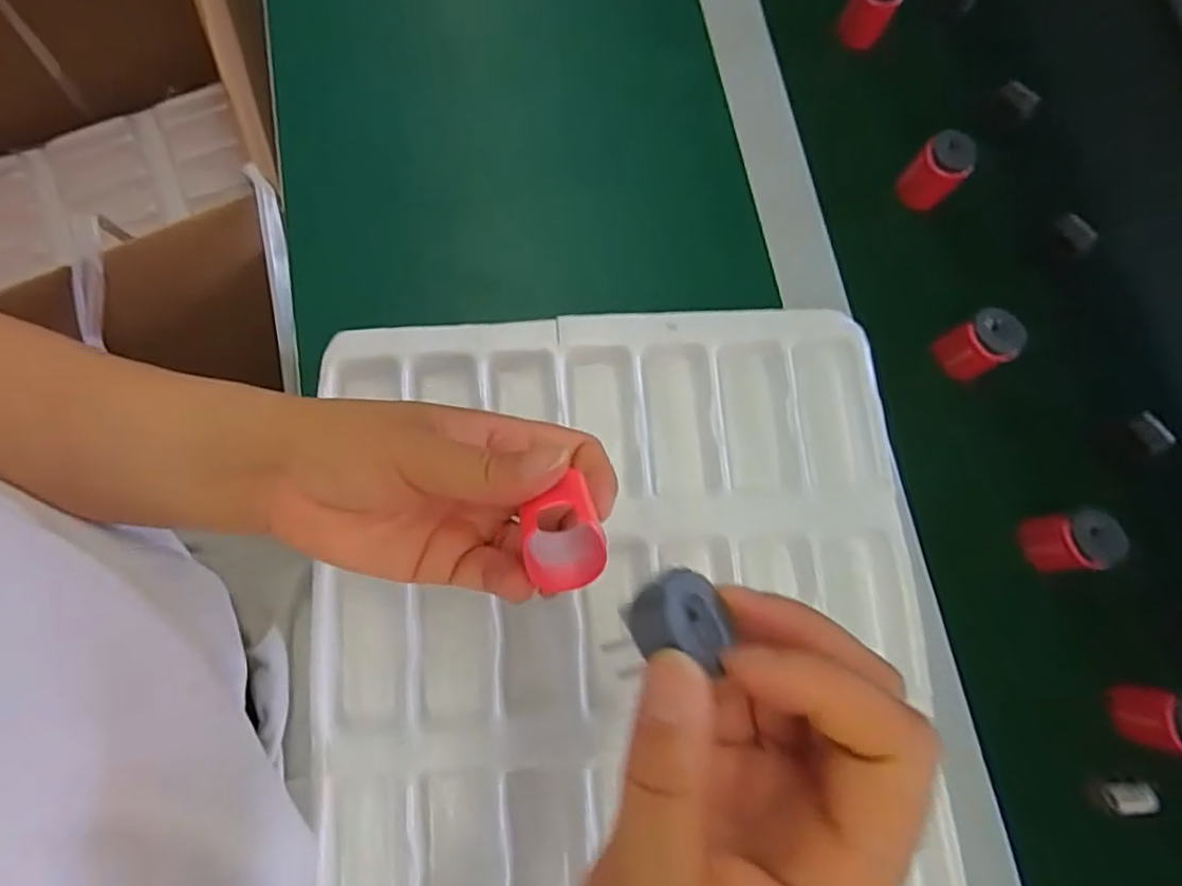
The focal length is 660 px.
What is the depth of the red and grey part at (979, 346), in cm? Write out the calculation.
Edges: (941, 371), (1020, 321)
Physical size: about 5.6 cm
Size in the image = sqrt((1020 - 941)^2 + (371 - 321)^2) = 93 px
Distance = focal length * physical size / size in the image = 660 * 5.6 / 93 = 39.7 cm
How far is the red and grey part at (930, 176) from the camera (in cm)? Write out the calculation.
Edges: (968, 135), (906, 208)
Physical size: about 6.2 cm
Size in the image = sqrt((968 - 906)^2 + (208 - 135)^2) = 96 px
Distance = focal length * physical size / size in the image = 660 * 6.2 / 96 = 42.6 cm
